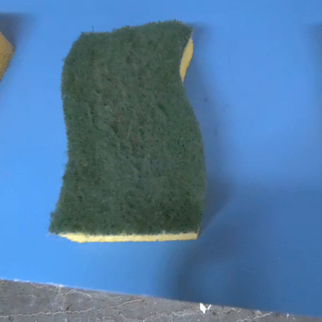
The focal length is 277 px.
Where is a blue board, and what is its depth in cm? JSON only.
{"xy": [267, 113], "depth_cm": 15.3}
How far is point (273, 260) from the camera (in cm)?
12.7
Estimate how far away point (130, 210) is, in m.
0.120
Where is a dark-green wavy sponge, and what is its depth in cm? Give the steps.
Location: (131, 134)
Opposite edges: (124, 26), (128, 241)
Size in pixels = √((128 − 124)² + (241 − 26)²) = 215 px
Actual size ≈ 11.1 cm
Depth = focal length × actual size ÷ size in pixels = 277 × 11.1 ÷ 215 = 14.3 cm
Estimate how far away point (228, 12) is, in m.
0.182
